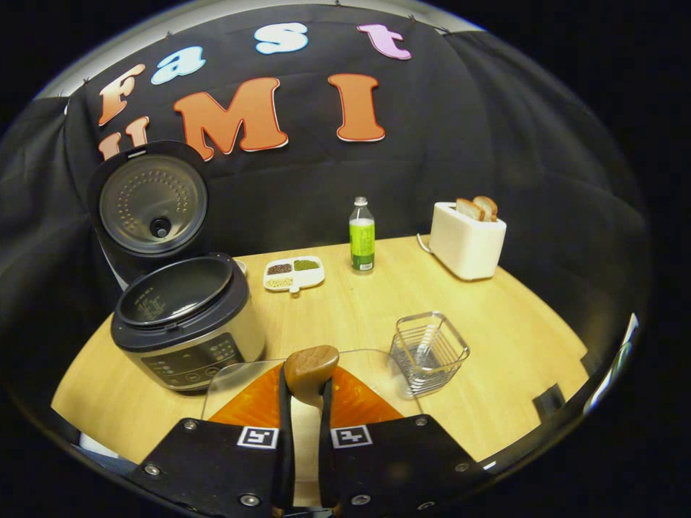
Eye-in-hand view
### Along the viewing direction, how far away is point (186, 369)? (Unit: metres) Reply in plain English.
Around 0.209 metres.

### What's the 3D distance point (217, 221) to point (243, 361)? (Unit: metres) Reply in plain English.
It's about 0.618 metres.

### What margin of depth does point (217, 221) have over point (243, 361)? (Unit: metres) Reply in plain English.
Close to 0.430 metres.

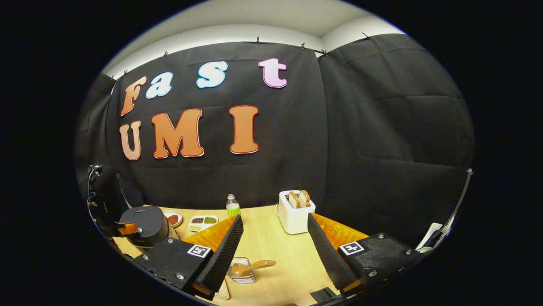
### Along the viewing direction, how far away is point (377, 158)? (Unit: metres) Reply in plain English.
Around 0.556 metres.

### What's the 3D distance point (304, 197) to point (377, 158)? (Unit: metres) Reply in plain English.
It's about 0.459 metres.

